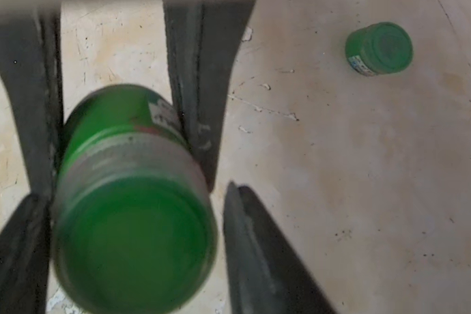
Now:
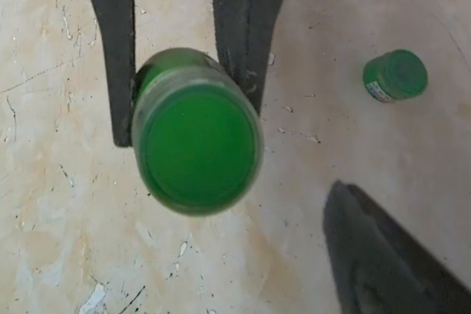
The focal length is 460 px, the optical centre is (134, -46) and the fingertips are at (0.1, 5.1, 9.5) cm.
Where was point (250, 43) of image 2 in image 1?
[201, 92]
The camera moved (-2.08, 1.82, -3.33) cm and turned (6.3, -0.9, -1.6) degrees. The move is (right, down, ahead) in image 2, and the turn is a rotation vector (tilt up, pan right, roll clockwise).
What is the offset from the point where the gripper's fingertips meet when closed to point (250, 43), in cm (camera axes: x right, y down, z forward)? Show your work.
Same point in image 1: (201, 92)
Lens distortion: small
Without the rotation = (201, 92) rotated by (-6.3, 0.9, 1.6) degrees = (207, 152)
Disparity in y = 152 - 43 = 109 px
Pixels from centre = 152 - (-46) = 198 px
Depth = (focal length × move down - pixels from centre × move ahead) / disparity = (460 × 1.82 - 198 × (-3.33)) / 109 = (837.2 - (-659.34)) / 109 = 1496.54 / 109 = 13.7 cm
Right of the camera ≈ 3.5 cm
Down from the camera ≈ 2.5 cm
Offset = (right, down, depth) - fingertips = (3.5, 2.5, 13.7) - (0.1, 5.1, 9.5) = (3.4, -2.6, 4.2) cm
Between the fingers? no
